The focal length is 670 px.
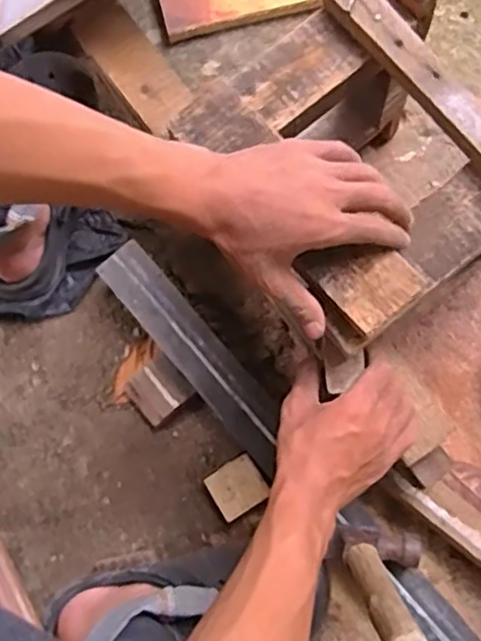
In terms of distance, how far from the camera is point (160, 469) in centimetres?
73.6

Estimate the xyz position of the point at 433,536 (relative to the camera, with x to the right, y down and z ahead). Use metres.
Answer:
(0.204, 0.228, 0.701)

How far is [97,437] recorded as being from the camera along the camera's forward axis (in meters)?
0.743

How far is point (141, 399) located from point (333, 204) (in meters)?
0.376

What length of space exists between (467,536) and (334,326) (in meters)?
0.291

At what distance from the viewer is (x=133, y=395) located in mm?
755

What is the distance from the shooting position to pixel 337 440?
49.5 centimetres

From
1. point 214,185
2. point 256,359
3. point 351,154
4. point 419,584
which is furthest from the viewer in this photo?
point 256,359

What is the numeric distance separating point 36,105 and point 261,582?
295 mm

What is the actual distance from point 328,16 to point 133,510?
52.5 cm

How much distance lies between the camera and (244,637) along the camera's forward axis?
0.358 m

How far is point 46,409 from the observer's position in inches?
29.79

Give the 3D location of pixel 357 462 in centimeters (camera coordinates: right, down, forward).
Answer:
(8.8, 10.7, 50.0)

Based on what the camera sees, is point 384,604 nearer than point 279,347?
Yes

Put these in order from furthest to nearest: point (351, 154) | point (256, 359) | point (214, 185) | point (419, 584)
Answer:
point (256, 359) > point (419, 584) > point (351, 154) > point (214, 185)

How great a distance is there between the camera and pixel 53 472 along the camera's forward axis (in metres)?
0.737

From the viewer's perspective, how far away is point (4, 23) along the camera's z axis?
0.629 meters

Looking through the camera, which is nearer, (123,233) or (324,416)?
(324,416)

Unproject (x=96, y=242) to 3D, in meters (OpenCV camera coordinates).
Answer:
(-0.169, -0.091, 0.787)

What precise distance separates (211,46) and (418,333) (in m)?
0.428

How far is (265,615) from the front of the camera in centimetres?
37.5

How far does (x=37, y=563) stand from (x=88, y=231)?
0.373 meters

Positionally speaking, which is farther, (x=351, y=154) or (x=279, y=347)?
(x=279, y=347)
